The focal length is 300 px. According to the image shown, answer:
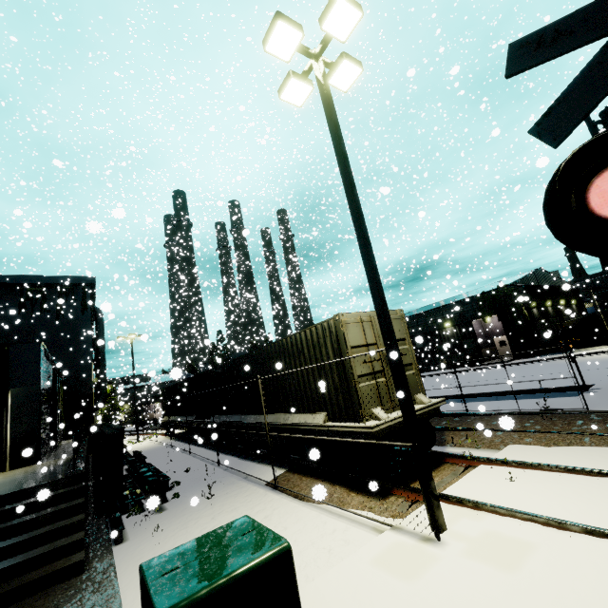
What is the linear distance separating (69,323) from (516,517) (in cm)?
3372

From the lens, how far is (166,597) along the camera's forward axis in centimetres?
286

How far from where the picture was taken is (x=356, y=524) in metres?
5.82

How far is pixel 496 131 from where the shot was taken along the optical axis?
664 cm

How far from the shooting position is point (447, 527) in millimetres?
4867

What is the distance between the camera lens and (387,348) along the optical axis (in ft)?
17.2

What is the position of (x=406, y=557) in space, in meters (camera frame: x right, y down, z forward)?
(1.47, 3.65, 4.38)

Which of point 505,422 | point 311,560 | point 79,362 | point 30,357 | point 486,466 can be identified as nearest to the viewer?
point 505,422

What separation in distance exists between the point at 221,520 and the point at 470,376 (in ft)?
88.7

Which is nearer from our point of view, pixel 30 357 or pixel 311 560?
pixel 311 560

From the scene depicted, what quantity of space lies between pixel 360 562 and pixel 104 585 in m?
4.59

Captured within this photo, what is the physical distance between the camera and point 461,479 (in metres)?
6.55

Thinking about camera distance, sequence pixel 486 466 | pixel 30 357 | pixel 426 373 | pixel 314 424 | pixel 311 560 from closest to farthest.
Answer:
pixel 311 560 < pixel 486 466 < pixel 314 424 < pixel 30 357 < pixel 426 373

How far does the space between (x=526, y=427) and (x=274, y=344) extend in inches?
317

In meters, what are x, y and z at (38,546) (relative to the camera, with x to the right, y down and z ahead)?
(-5.56, 5.09, 6.37)

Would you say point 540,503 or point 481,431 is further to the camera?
point 481,431

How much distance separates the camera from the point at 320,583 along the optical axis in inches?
165

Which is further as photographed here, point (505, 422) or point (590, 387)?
point (590, 387)

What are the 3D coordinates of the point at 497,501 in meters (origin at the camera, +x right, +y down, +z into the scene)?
(3.42, 3.49, 5.38)

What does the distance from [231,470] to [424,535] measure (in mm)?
8724

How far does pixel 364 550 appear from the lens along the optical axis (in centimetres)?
471

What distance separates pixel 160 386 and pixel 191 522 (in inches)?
2728

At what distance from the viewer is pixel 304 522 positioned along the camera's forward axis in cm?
633
